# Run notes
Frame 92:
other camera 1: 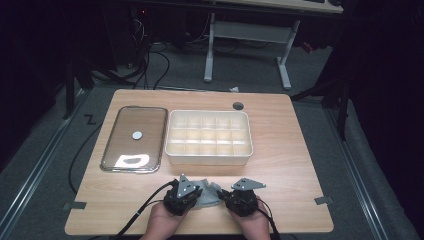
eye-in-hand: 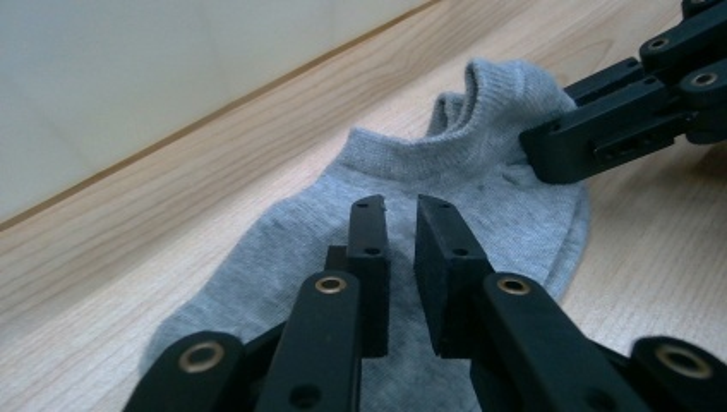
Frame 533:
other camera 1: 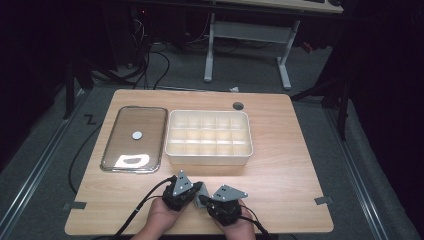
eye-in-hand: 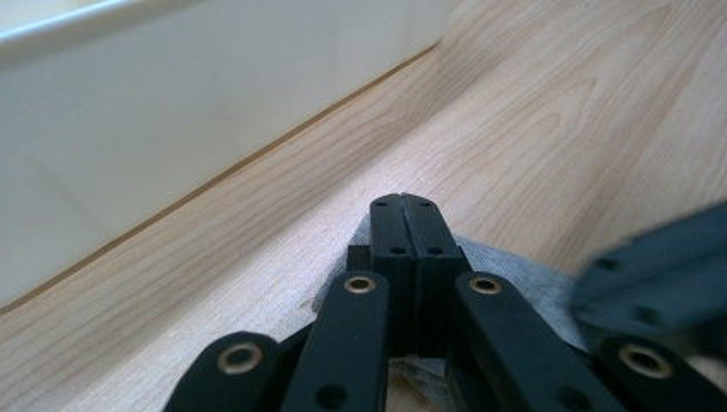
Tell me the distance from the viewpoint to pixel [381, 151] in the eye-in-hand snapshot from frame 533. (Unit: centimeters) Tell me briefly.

The depth is 17.4 centimeters.

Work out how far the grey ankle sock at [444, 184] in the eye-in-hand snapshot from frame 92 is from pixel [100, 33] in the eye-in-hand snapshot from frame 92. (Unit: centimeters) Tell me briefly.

approx 11.1 centimeters

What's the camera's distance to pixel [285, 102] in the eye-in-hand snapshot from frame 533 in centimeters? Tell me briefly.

15.9 centimeters or so.

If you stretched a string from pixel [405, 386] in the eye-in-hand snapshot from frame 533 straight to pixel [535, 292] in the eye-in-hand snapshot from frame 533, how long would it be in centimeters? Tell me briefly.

It's about 3.9 centimeters.

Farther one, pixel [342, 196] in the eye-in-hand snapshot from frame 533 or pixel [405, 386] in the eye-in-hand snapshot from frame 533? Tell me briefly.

I think pixel [342, 196] in the eye-in-hand snapshot from frame 533.

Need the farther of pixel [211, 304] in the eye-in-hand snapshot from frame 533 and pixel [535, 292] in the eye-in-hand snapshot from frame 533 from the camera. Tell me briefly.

Farther: pixel [211, 304] in the eye-in-hand snapshot from frame 533

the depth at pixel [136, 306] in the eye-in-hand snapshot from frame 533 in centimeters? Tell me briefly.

Pixel [136, 306] in the eye-in-hand snapshot from frame 533 sits about 12.3 centimeters away.

